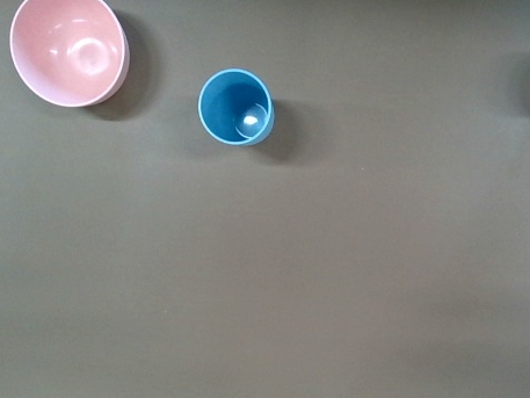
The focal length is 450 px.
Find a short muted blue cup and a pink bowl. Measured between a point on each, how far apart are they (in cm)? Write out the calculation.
Short muted blue cup: at (234, 103), depth ≈ 56.6 cm
Pink bowl: at (67, 37), depth ≈ 55.4 cm
Gap in the image plane ≈ 22.1 cm
Depth gap = 56.6 - 55.4 = 1.2 cm
Straight-line distance = √(gap in the image plane² + depth gap²) = √(22.1² + 1.2²) = 22.1 cm
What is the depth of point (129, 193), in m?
0.604
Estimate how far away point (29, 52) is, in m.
0.534
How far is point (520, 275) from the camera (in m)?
0.614
